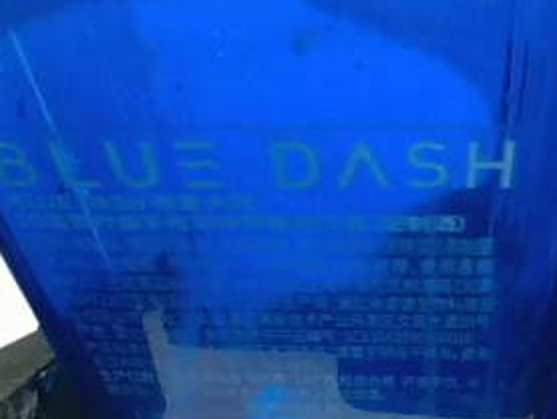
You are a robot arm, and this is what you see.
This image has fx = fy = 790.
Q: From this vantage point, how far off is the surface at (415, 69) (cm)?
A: Somewhere near 6.9 cm.
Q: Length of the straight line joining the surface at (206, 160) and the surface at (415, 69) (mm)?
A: My estimate is 22 mm.
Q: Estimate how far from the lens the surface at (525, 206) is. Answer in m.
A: 0.077 m.
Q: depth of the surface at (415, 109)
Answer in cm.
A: The camera is 7.1 cm from the surface at (415, 109).
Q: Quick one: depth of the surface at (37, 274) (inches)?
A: 3.5 in, roughly.
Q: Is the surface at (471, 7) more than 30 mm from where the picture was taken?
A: yep
